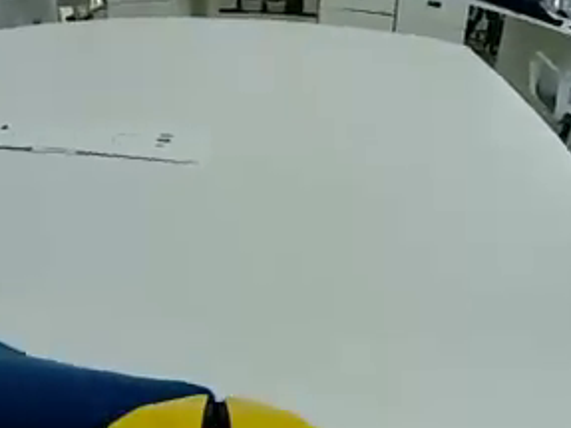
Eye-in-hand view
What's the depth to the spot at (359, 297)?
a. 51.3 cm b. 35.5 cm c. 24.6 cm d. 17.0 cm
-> c
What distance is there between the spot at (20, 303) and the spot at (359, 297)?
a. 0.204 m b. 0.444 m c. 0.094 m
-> a
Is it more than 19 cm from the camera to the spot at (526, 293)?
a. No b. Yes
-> b
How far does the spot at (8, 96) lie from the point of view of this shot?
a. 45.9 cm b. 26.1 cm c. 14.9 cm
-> a
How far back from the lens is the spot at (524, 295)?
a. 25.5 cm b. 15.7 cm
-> a
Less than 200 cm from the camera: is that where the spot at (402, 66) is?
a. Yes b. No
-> a
